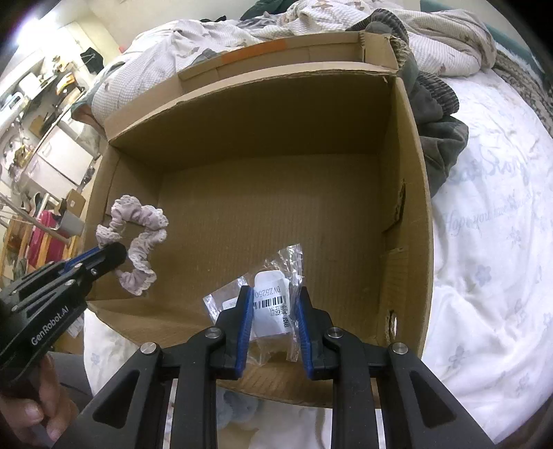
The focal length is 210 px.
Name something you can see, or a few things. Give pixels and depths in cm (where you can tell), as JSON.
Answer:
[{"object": "white floral sheet", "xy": [491, 276]}, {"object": "white barcode label", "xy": [273, 304], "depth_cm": 11.1}, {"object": "box", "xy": [263, 117], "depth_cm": 14.8}]

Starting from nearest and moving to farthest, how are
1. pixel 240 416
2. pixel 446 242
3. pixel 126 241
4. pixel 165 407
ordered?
pixel 165 407 → pixel 240 416 → pixel 446 242 → pixel 126 241

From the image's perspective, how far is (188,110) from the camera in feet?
0.446

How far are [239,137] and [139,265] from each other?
0.469ft

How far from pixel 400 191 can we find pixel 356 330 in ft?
0.377

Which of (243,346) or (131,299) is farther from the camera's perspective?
(131,299)

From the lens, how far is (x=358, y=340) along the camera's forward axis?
0.070 m

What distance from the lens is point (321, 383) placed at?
9.2 centimetres

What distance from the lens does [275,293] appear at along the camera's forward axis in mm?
114

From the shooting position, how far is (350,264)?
0.563 ft

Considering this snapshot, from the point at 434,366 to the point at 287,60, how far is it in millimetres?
383

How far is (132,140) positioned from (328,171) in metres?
0.206

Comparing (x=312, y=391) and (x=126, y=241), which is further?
(x=126, y=241)

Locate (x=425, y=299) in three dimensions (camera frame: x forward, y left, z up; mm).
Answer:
(70, -63, -25)

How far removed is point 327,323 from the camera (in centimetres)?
8.4

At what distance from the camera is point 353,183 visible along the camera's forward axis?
0.597 ft

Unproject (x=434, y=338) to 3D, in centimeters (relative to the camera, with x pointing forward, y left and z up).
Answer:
(13.0, -13.8, -8.6)

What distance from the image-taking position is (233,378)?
0.065 m
